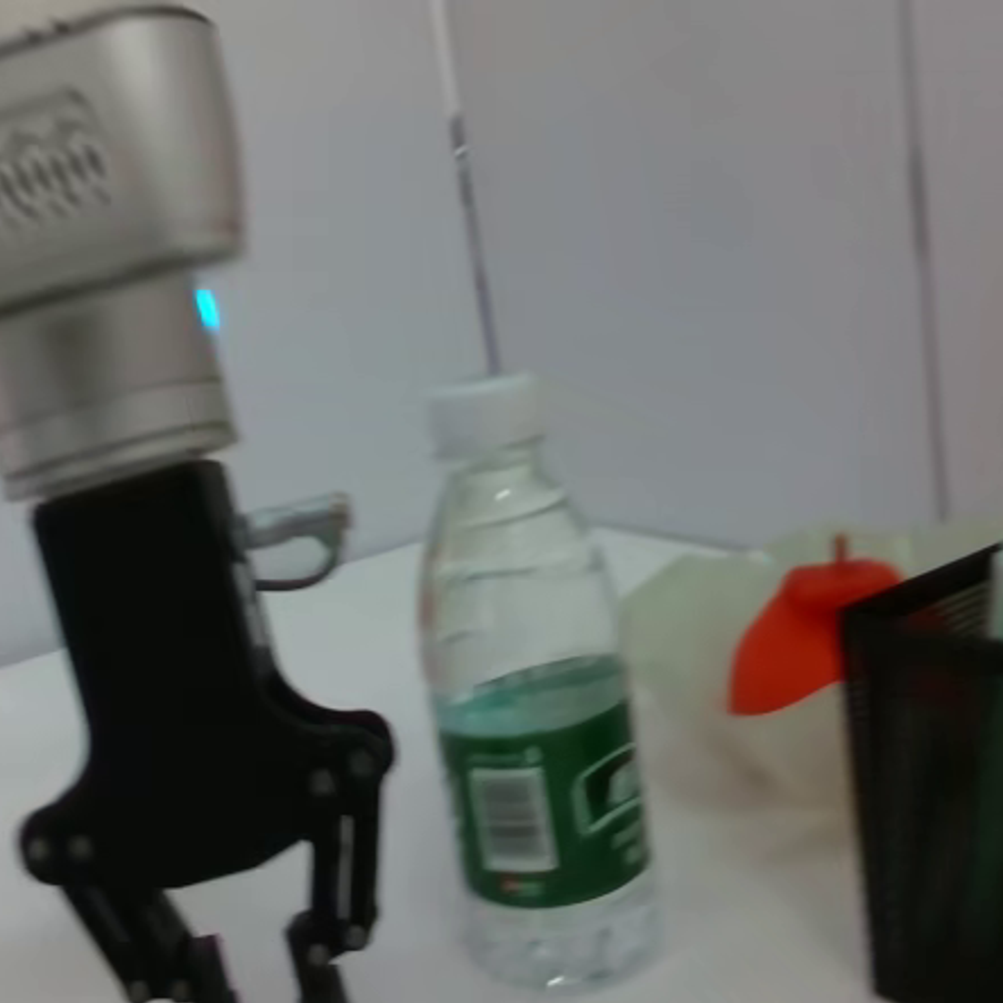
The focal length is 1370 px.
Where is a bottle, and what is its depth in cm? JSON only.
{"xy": [519, 601], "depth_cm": 38.1}
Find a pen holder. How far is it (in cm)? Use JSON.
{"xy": [986, 746], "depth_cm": 32.2}
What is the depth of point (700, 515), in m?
0.854
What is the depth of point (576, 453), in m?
0.955
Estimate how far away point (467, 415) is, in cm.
37.6
